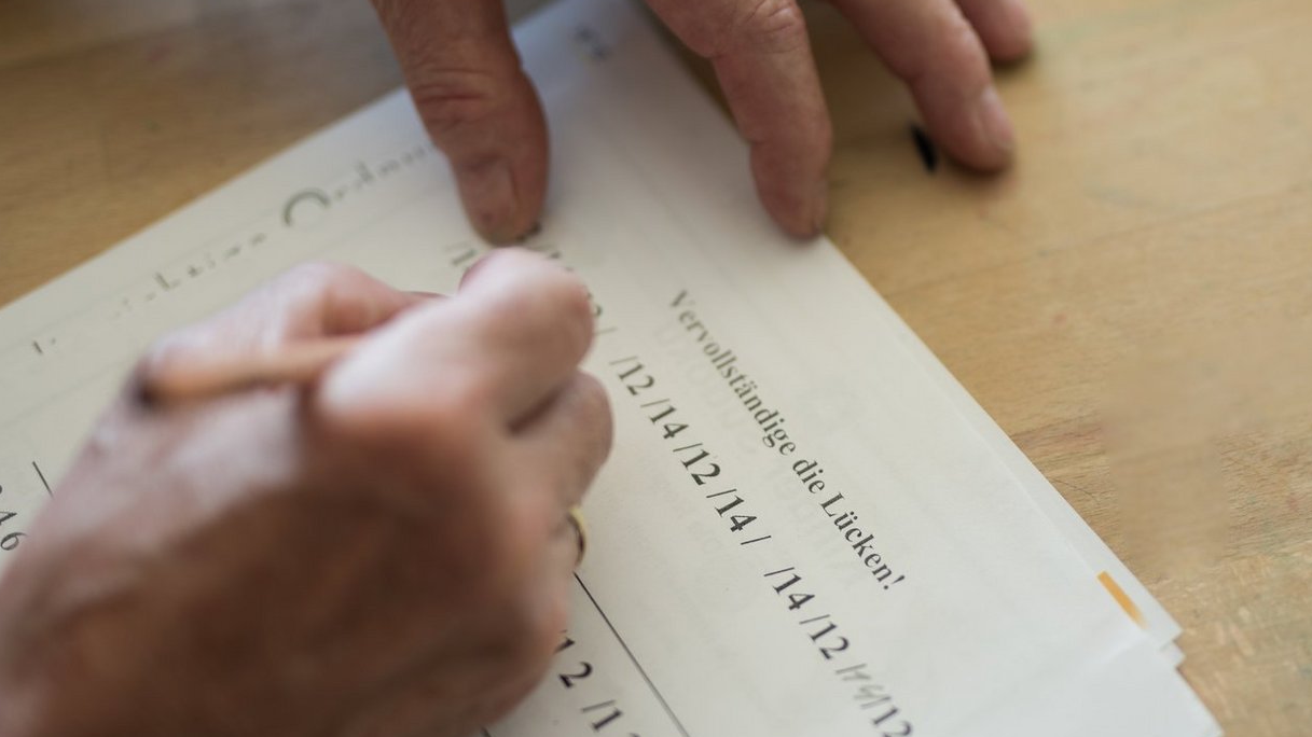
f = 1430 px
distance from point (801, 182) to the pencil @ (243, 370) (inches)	7.0
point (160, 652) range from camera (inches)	11.6
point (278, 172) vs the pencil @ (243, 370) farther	point (278, 172)
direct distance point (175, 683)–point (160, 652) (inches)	0.3
